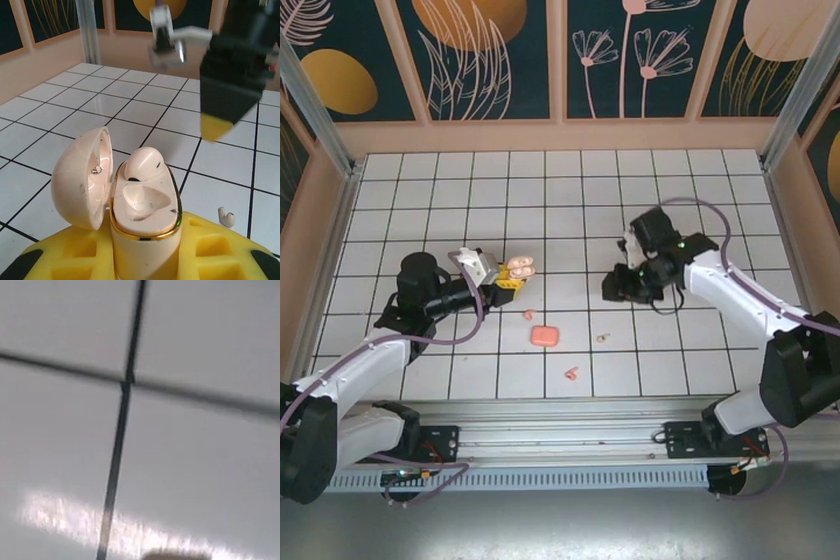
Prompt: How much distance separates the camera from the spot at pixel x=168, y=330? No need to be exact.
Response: 196 mm.

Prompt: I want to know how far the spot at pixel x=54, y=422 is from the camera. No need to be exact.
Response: 218 mm.

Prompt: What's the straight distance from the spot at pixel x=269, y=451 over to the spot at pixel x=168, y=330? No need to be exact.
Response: 54 mm.

